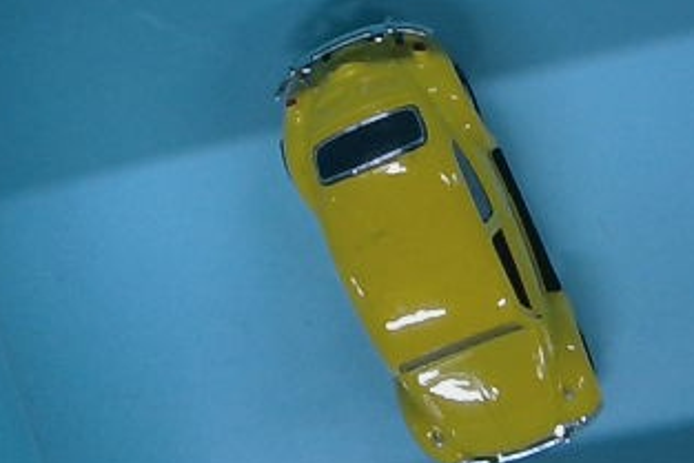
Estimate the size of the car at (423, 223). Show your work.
Actual size ≈ 10.8 cm
Endpoints: (336, 38), (532, 452)
Size in the image = √((532 - 336)² + (452 - 38)²) = 458 px
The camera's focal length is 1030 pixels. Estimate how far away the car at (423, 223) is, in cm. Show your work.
Distance = focal length × actual size / size in the image = 1030 × 10.8 / 458 = 24.3 cm
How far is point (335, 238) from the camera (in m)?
0.227
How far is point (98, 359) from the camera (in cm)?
27.9
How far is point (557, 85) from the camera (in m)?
0.248
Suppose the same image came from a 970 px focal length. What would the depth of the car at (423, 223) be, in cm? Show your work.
Distance = focal length × actual size / size in the image = 970 × 10.8 / 458 = 22.9 cm
